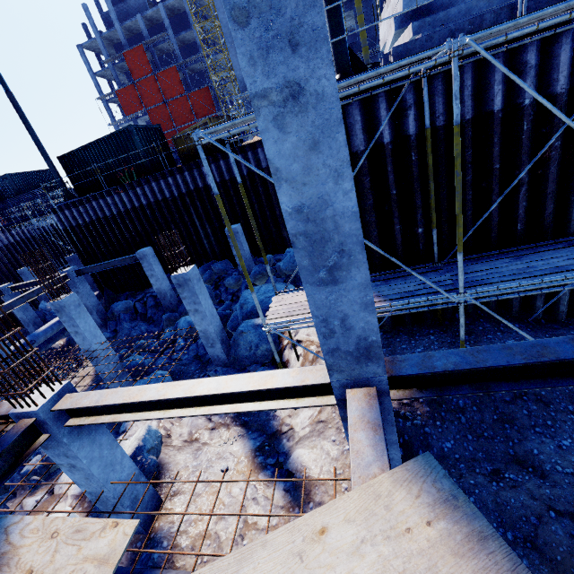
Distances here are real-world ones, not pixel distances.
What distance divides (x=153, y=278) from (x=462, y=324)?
1400 cm

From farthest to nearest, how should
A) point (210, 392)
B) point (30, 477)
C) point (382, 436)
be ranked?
point (30, 477) → point (210, 392) → point (382, 436)

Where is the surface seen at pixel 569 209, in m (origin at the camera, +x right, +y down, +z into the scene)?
(5.92, -1.62, 6.01)

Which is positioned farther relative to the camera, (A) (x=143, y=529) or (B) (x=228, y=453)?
(B) (x=228, y=453)

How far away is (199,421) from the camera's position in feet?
27.3

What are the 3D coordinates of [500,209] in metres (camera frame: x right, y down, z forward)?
(4.62, -1.68, 6.22)

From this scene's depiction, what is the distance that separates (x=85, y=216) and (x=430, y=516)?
20147mm

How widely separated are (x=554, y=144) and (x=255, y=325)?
8539mm

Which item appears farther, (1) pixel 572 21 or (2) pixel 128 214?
(2) pixel 128 214

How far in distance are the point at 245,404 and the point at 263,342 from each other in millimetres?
5660

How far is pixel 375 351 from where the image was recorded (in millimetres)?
2904

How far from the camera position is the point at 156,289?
15.3 metres

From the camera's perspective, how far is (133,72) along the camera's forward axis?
46062 mm

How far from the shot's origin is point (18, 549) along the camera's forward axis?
8.39 ft

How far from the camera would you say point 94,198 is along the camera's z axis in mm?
16094

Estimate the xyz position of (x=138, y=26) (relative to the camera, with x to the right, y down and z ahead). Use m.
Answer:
(-24.19, -42.47, 46.78)

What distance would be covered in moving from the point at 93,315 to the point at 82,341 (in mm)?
7141

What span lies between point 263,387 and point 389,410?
4.94ft

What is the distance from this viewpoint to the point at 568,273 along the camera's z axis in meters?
5.18

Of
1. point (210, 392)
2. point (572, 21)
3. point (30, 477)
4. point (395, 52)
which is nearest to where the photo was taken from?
point (210, 392)

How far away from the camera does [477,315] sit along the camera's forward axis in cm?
728

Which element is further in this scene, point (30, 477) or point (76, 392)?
point (30, 477)

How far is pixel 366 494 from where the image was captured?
2.21 metres
